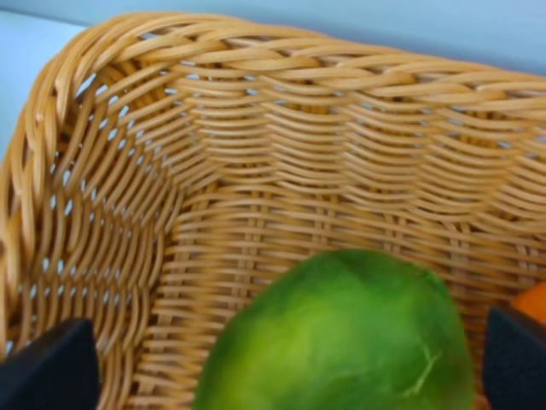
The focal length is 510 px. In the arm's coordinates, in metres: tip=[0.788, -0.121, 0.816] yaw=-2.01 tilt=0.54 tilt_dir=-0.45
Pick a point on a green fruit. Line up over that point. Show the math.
Green fruit: at (341, 334)
Going straight down, the gripper lands at: (290, 338)
Gap right in the picture ≈ 0.012 m
Gap up in the picture ≈ 0.001 m
Picture right, in the arm's axes = (cos(yaw), sin(yaw)) = (cos(-2.01), sin(-2.01)) = (-0.425, -0.905)
Picture up, in the arm's axes = (-sin(yaw), cos(yaw)) = (0.905, -0.425)
Move = gap right · picture right + gap up · picture up = 0.012 · (-0.425, -0.905) + 0.001 · (0.905, -0.425) = (-0.004, -0.011) m
New position = tip + move = (0.788, -0.121) + (-0.004, -0.011) = (0.784, -0.132) m
Distance to move = √((-0.004)² + (-0.011)²) = 0.012 m
Lined up before the move (within 0.02 m)? 0.012 < 0.02, so yes
